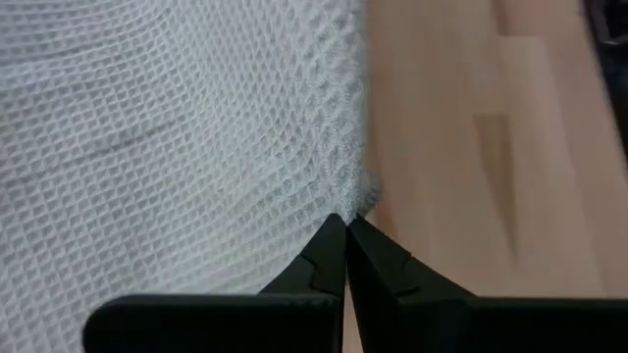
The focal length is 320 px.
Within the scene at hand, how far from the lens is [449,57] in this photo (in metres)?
0.279

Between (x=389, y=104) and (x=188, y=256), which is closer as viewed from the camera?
(x=188, y=256)

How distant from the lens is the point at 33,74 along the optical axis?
0.199 metres

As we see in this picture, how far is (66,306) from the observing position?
0.579ft

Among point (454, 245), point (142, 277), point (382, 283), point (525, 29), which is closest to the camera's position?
point (382, 283)

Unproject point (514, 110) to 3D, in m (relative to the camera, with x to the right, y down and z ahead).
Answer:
(0.176, -0.061, 0.280)

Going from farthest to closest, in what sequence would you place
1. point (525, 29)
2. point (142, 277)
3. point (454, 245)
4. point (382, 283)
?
point (525, 29), point (454, 245), point (142, 277), point (382, 283)

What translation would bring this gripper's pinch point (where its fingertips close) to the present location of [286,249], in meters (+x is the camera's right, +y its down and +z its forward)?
(-0.027, 0.019, 0.065)

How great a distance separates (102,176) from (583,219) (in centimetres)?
37.2

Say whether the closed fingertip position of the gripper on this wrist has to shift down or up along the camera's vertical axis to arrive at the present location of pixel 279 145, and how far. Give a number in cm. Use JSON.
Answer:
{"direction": "up", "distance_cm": 3.9}

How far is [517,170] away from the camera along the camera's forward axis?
0.268m

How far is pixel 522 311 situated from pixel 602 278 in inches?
12.54

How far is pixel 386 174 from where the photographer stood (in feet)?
0.806

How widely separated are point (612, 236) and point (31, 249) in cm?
42.7

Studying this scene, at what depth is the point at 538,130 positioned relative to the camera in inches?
11.02

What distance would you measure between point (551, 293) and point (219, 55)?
0.309 metres

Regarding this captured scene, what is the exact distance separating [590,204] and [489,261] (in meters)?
0.115

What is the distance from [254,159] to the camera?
0.635 ft

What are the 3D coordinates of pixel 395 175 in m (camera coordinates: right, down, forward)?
(0.062, -0.003, 0.247)

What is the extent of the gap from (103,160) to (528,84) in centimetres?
34.9

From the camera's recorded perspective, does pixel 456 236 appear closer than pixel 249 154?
No

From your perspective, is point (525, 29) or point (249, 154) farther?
point (525, 29)

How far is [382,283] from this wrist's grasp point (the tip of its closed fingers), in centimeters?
4.5

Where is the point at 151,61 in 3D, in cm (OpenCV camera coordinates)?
(-11.4, -8.2, 21.8)

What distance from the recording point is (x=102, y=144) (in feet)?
0.659

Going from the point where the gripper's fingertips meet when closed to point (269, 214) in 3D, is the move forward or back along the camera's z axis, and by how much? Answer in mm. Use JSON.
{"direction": "forward", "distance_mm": 74}

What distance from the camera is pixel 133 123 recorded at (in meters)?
0.208
